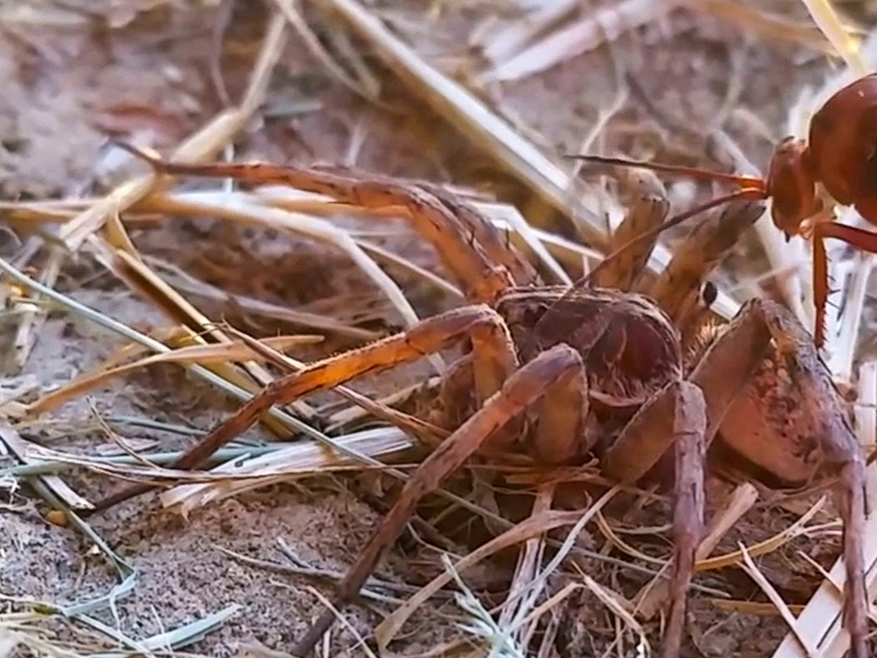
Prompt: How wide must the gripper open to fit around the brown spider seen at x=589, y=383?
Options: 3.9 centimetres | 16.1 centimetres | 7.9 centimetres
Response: 3.9 centimetres

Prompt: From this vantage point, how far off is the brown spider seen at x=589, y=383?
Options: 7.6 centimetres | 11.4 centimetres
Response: 11.4 centimetres

